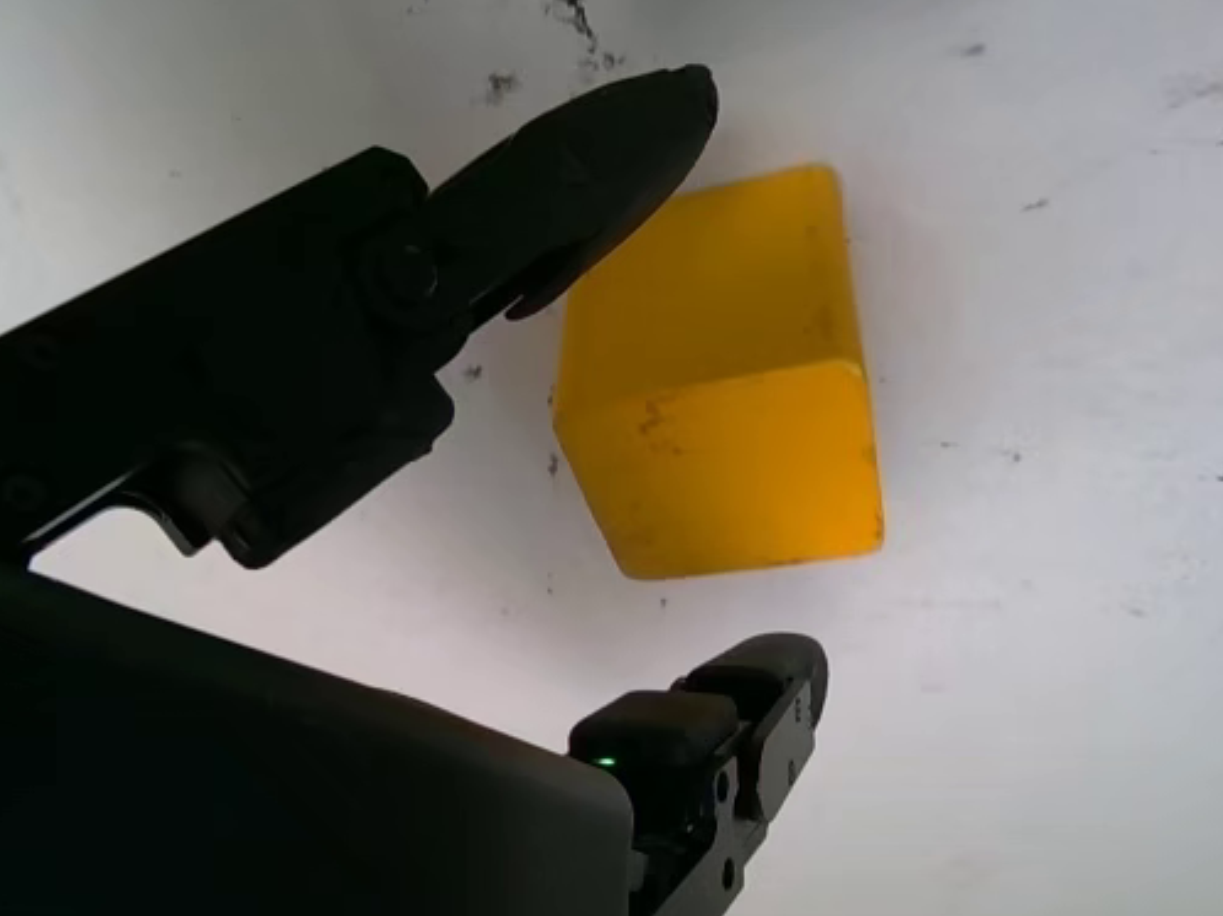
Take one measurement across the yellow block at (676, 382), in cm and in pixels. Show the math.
True size ≈ 4.6 cm
Endpoints: (554, 401), (863, 355)
Size in pixels = √((863 − 554)² + (401 − 355)²) = 312 px
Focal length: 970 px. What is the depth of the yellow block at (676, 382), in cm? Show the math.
Distance = focal length × true size / size in pixels = 970 × 4.6 / 312 = 14.3 cm
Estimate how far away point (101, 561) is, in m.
0.281
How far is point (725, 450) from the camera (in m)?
0.149
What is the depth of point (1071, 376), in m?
0.194
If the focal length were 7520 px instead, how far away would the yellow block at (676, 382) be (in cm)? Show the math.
Distance = focal length × true size / size in pixels = 7520 × 4.6 / 312 = 110.9 cm
